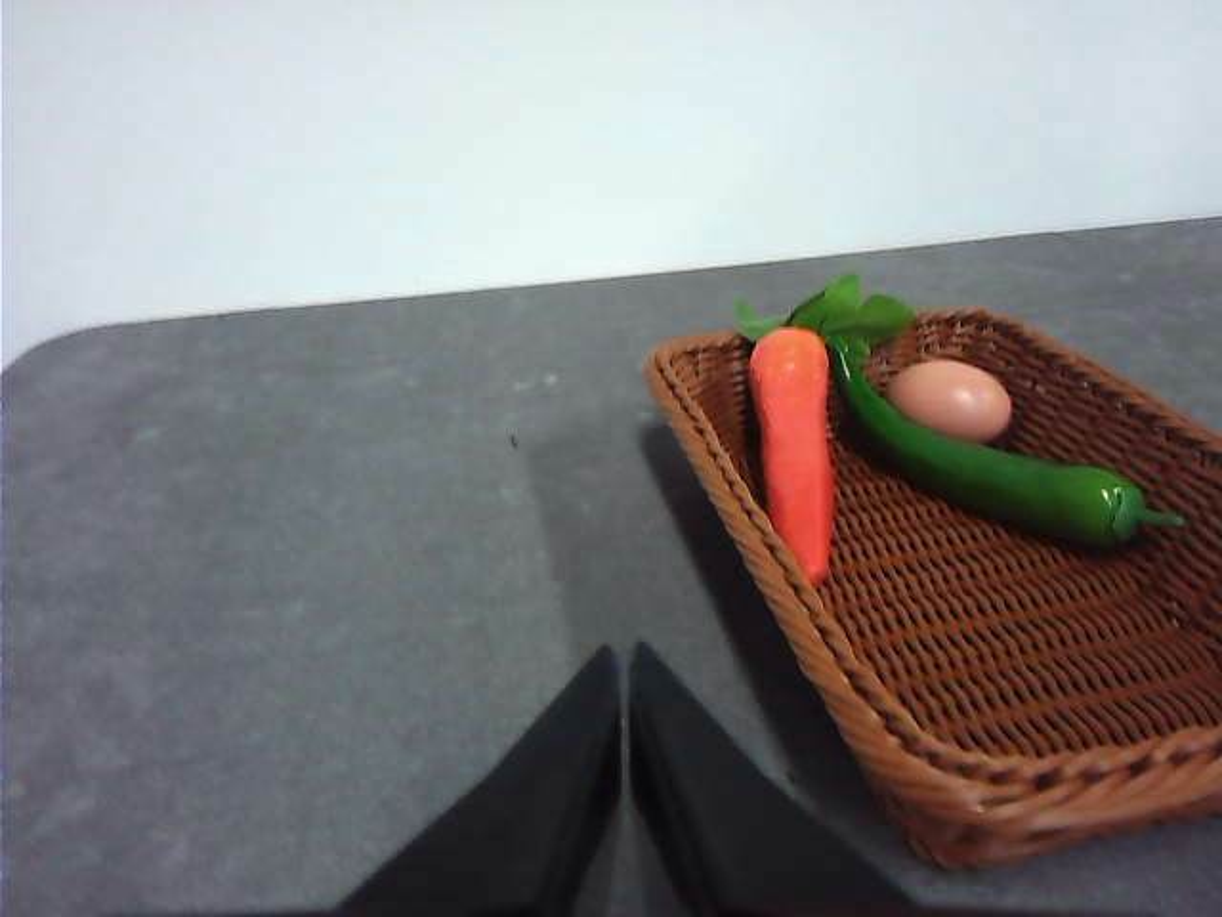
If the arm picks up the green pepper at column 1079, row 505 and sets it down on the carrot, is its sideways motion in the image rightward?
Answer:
no
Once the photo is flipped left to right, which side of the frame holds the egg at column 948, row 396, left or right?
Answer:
left
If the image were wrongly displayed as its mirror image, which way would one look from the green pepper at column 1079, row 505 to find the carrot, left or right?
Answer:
right
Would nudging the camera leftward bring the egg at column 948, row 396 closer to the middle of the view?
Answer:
no
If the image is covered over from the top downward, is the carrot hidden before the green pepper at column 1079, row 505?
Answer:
yes
